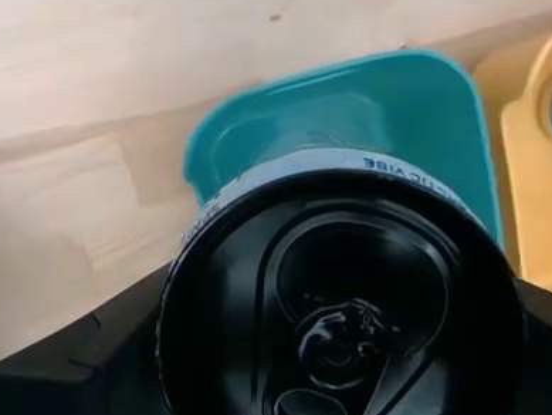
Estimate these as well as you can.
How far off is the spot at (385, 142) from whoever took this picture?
~0.288 meters.
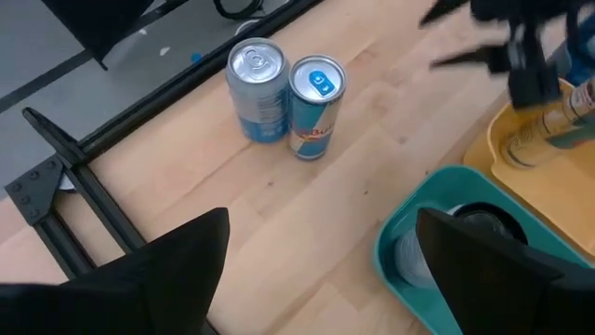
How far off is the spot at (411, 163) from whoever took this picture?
~0.386 meters.
